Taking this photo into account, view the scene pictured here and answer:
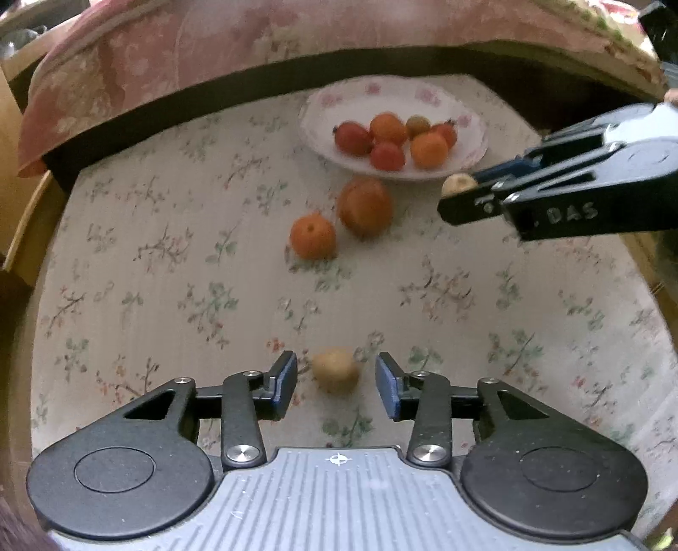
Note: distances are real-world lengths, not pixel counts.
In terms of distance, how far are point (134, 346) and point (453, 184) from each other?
0.803ft

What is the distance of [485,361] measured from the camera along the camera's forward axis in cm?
19.1

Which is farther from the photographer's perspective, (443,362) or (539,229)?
(443,362)

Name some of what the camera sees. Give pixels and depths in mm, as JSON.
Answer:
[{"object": "bigger brownish-orange fruit", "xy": [365, 206], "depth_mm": 213}, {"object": "pale floral cloth", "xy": [170, 254], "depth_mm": 235}, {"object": "white floral plate", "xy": [466, 127], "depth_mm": 277}, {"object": "tan round fruit", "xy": [459, 183], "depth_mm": 176}]

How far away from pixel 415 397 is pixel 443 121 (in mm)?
306

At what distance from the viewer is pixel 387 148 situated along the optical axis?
0.809ft

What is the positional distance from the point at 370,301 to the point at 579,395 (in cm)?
17.5

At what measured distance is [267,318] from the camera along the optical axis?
209 mm

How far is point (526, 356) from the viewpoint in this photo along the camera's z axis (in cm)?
19.1

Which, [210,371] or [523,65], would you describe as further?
[523,65]

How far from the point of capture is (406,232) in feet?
0.794

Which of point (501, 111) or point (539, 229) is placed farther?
point (501, 111)

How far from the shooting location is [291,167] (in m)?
0.281

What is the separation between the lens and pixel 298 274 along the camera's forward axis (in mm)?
225

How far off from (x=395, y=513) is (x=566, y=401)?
0.680ft

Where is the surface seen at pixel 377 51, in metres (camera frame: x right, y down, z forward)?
(0.051, -0.299, 0.321)

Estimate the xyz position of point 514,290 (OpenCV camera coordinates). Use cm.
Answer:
(13.5, 0.4, 21.6)

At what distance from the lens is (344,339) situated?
7.92 inches
